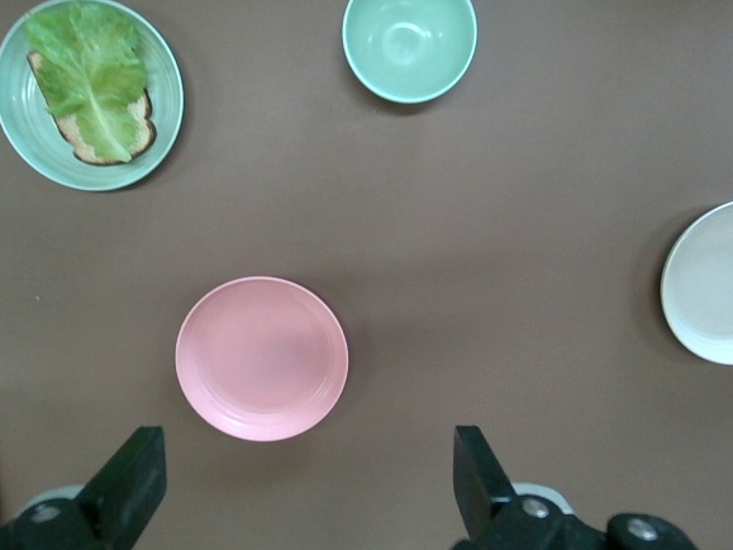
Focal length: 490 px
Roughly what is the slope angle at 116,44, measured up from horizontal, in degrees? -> 16
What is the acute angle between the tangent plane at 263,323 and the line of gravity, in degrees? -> 88
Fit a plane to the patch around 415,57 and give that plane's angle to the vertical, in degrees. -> 83
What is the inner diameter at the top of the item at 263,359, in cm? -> 18.8
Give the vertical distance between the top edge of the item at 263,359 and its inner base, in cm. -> 2.1
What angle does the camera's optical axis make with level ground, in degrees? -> 78
